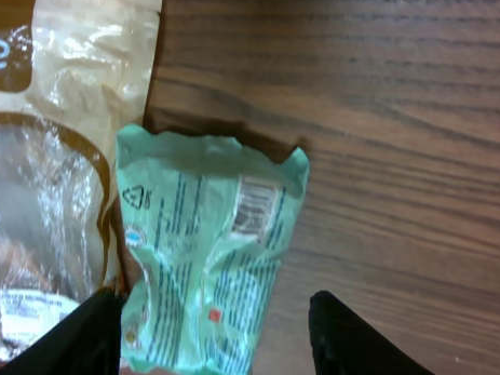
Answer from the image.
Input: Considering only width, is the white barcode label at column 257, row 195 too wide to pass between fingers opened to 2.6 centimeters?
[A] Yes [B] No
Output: [B] No
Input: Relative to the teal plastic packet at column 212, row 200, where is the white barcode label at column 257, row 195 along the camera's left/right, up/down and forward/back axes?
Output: Right by 1.8 centimeters, then up by 0.2 centimeters, then back by 0.0 centimeters.
